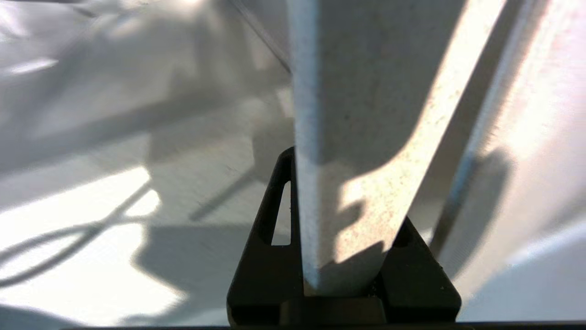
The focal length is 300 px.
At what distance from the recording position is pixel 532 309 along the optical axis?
0.820ft

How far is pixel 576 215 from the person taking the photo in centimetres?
28.1

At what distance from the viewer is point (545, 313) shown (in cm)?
24.8

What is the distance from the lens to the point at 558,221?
0.280m

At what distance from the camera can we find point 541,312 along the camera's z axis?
9.75 inches

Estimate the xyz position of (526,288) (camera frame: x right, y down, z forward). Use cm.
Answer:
(21.1, 11.0, 26.1)

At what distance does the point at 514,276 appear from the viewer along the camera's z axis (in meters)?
0.268

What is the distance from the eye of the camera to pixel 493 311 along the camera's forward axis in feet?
0.831

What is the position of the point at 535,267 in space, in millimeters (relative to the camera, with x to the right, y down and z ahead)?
(227, 95, 270)

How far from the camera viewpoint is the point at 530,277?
0.266 meters

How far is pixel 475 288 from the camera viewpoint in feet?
0.870

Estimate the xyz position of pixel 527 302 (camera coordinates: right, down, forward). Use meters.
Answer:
(0.206, 0.120, 0.254)
